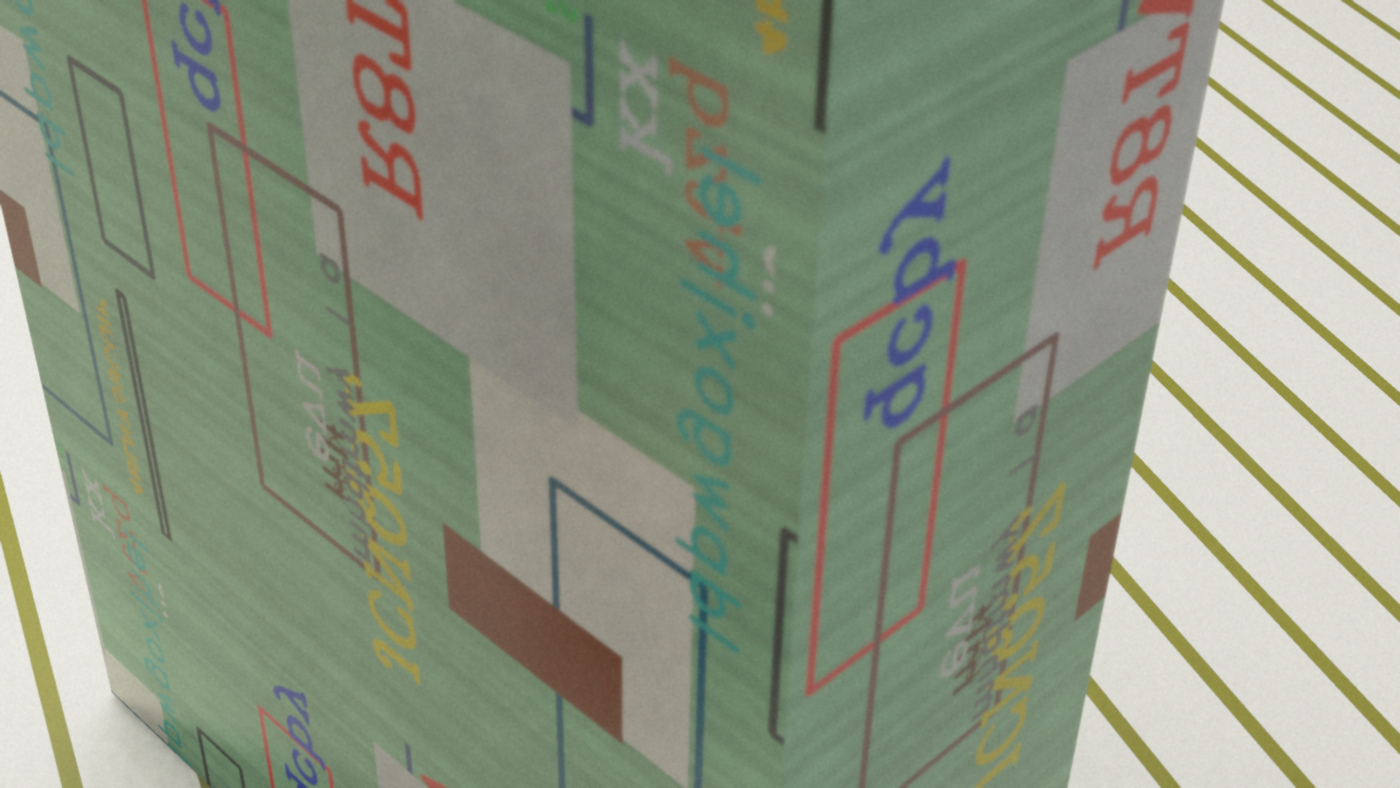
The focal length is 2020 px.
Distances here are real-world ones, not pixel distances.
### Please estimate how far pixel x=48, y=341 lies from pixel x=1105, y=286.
Around 16.7 cm

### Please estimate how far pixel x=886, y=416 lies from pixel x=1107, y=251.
Around 3.4 cm

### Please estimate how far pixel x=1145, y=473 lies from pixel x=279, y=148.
Around 23.3 cm

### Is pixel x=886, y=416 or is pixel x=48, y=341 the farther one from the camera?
Pixel x=48, y=341

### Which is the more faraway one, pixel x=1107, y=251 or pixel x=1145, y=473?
Pixel x=1145, y=473

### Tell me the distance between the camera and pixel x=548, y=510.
Around 21.6 cm

